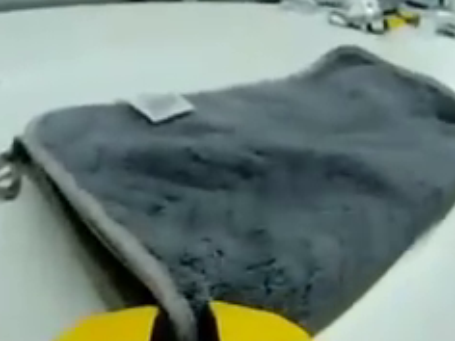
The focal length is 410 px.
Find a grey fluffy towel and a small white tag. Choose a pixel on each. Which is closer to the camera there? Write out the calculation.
Grey fluffy towel: pixel (272, 199), depth: about 16.9 cm
Small white tag: pixel (157, 106), depth: about 23.7 cm
Compare the depths: 16.9 < 23.7
Closer to the camera: grey fluffy towel
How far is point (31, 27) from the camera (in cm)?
68.2
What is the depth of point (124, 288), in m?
0.154
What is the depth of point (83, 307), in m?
0.143
